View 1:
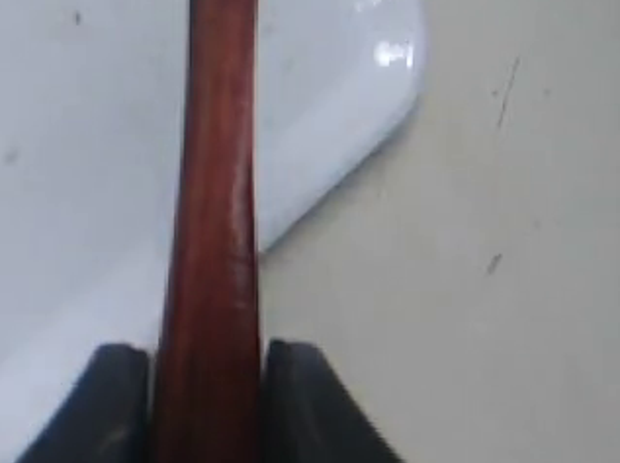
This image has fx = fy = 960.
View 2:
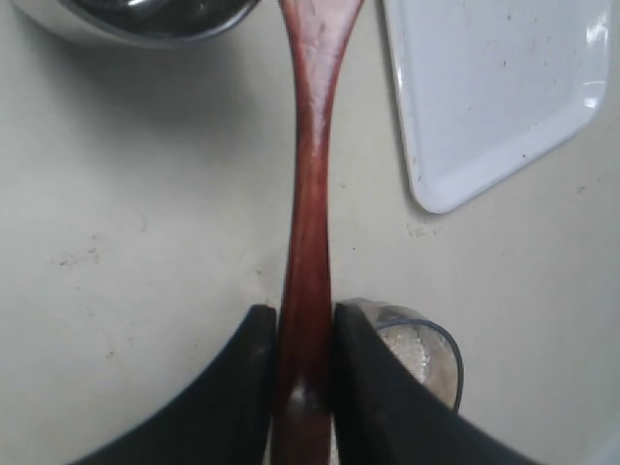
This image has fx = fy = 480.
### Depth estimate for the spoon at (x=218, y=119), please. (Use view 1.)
10.4 cm

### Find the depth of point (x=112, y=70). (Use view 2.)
18.3 cm

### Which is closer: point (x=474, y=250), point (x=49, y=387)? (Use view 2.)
point (x=49, y=387)

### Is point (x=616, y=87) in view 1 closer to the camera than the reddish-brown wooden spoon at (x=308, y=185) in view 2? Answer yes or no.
no

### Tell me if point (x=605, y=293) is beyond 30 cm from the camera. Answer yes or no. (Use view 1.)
yes

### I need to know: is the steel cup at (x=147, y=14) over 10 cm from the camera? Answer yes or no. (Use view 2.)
yes

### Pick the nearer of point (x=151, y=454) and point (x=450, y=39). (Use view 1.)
point (x=151, y=454)

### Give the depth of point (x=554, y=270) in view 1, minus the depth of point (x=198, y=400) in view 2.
26.4 cm

